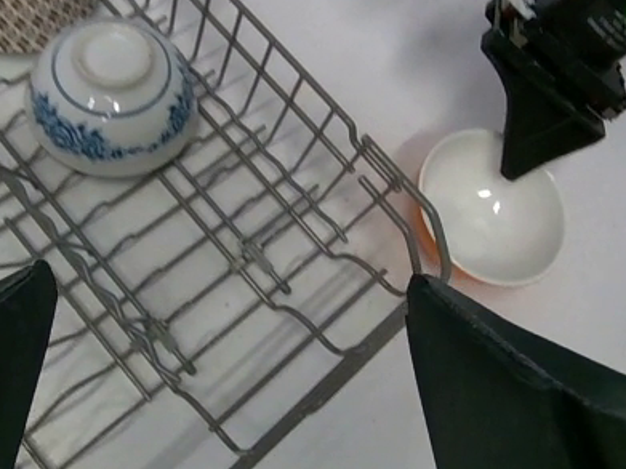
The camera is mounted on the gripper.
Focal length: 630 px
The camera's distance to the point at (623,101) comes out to 15.9 inches.
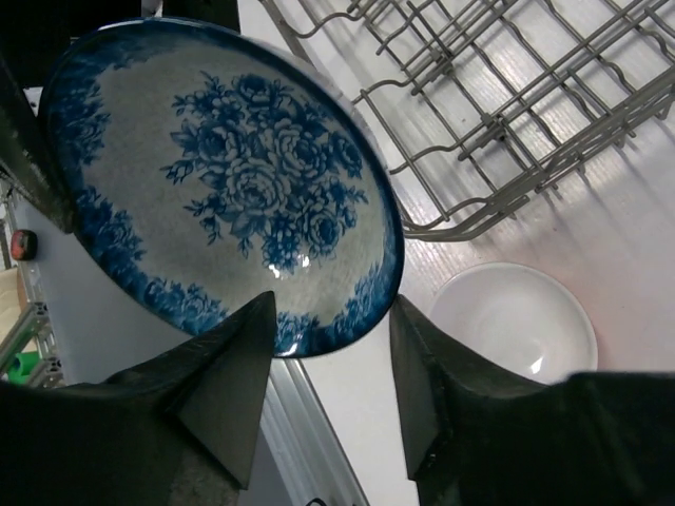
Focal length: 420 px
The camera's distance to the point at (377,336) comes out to 16.0 inches.
